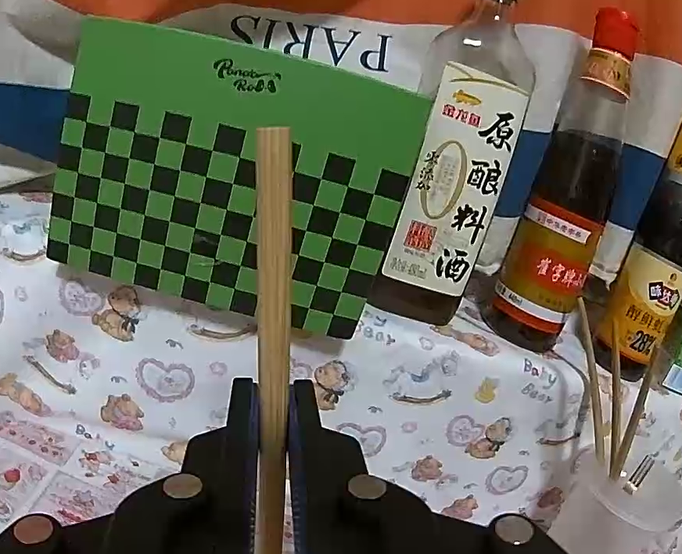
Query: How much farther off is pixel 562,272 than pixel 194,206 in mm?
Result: 90mm
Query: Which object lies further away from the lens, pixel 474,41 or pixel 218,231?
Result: pixel 474,41
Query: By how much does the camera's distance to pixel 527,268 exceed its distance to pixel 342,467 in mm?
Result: 235mm
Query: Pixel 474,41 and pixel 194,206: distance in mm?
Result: 196mm
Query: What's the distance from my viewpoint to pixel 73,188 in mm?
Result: 214mm
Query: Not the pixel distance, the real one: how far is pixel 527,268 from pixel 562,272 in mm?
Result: 26mm
